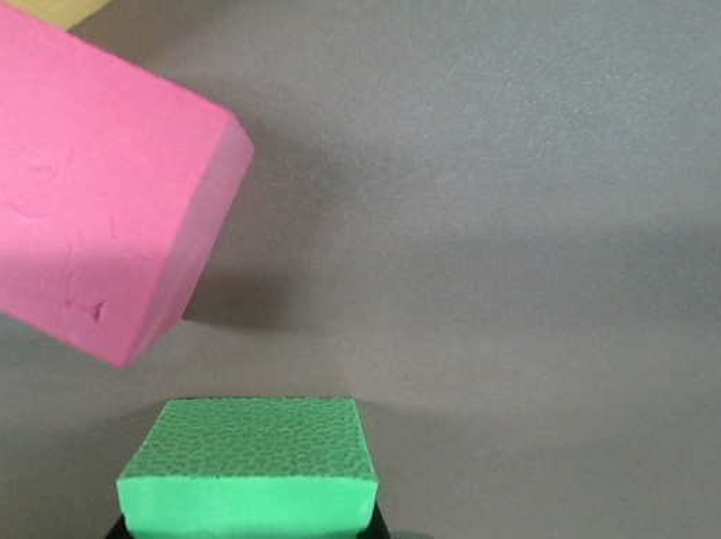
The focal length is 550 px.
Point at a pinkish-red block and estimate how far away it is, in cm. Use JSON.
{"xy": [68, 183], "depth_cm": 10.9}
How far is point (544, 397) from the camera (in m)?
0.18
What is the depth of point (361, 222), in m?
0.17
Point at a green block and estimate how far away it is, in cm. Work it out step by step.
Location: (249, 493)
Endpoints: (127, 519), (368, 519)
Apparent span = 368 - 127 = 241 px
True span ~ 5.4 cm
Distance = focal length * true span / apparent span = 550 * 5.4 / 241 = 12.3 cm
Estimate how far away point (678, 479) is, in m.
0.18
